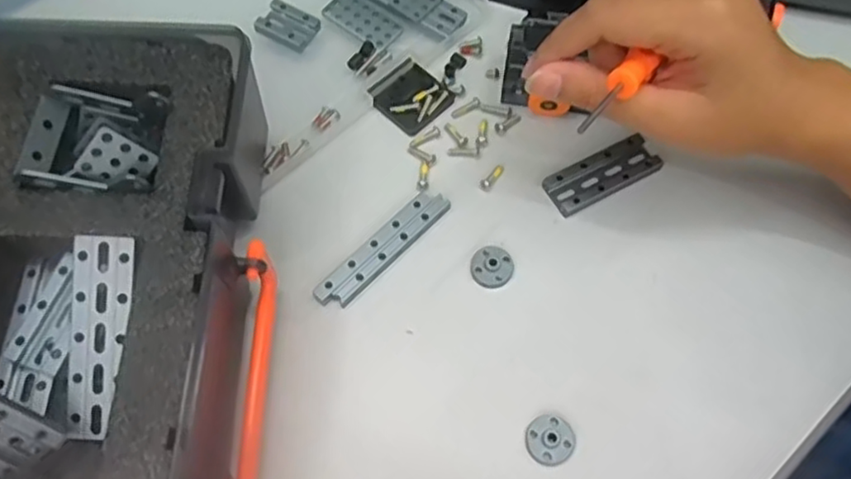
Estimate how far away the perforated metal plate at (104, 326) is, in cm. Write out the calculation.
Edges: (104, 235), (96, 440)
Real size ≈ 8.1 cm
Apparent size = √((104 - 96)² + (440 - 235)²) = 205 px
Focal length ≈ 650 px
Depth = focal length × real size / apparent size = 650 × 8.1 / 205 = 25.7 cm
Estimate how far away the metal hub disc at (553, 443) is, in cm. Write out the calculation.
Edges: (550, 413), (550, 466)
Real size ≈ 2.4 cm
Apparent size = 466 - 413 = 53 px
Depth = focal length × real size / apparent size = 650 × 2.4 / 53 = 29.4 cm
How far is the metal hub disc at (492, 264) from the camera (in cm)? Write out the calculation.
Edges: (469, 267), (514, 267)
Real size ≈ 2.3 cm
Apparent size = 514 - 469 = 45 px
Depth = focal length × real size / apparent size = 650 × 2.3 / 45 = 33.2 cm
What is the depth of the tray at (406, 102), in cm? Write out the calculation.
Edges: (386, 75), (431, 122)
Real size ≈ 3.8 cm
Apparent size = √((431 - 386)² + (122 - 75)²) = 65 px
Depth = focal length × real size / apparent size = 650 × 3.8 / 65 = 38.0 cm
